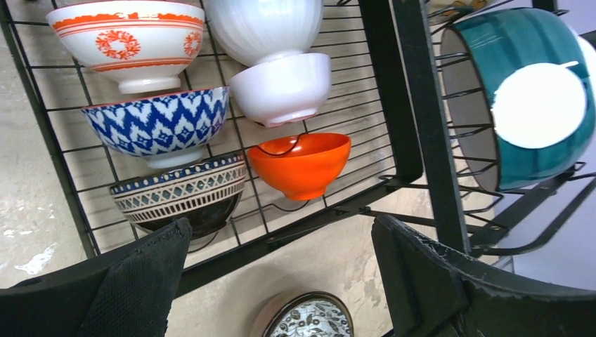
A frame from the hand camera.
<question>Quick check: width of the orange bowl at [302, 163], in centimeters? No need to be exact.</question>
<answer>9 centimeters</answer>
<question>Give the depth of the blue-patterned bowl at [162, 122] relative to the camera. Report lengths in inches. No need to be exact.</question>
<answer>8 inches</answer>
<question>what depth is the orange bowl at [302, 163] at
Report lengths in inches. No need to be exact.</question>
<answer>11 inches</answer>
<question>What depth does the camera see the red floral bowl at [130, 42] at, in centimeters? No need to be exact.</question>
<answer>21 centimeters</answer>
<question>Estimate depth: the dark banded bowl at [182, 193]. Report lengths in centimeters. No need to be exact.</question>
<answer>22 centimeters</answer>
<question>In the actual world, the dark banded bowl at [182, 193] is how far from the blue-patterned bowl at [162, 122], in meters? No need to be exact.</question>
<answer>0.05 meters</answer>
